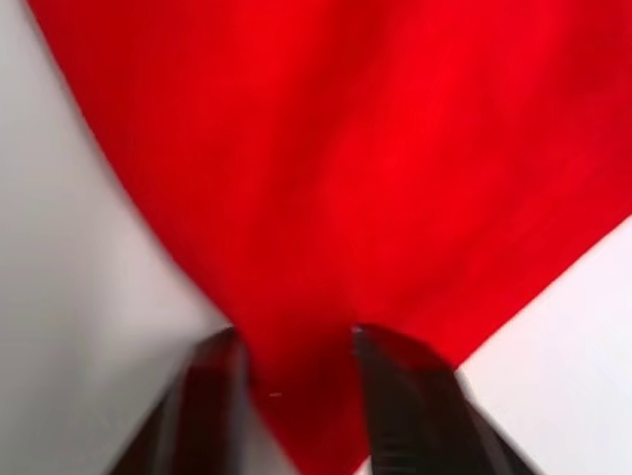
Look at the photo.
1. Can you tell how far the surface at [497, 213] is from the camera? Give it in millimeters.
116
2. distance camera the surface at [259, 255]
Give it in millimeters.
96
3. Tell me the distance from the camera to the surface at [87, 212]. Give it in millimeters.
94
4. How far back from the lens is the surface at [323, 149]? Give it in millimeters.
100
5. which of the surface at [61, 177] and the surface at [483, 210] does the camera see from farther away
surface at [483, 210]
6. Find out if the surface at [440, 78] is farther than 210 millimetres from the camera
Nope.
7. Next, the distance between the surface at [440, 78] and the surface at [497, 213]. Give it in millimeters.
27
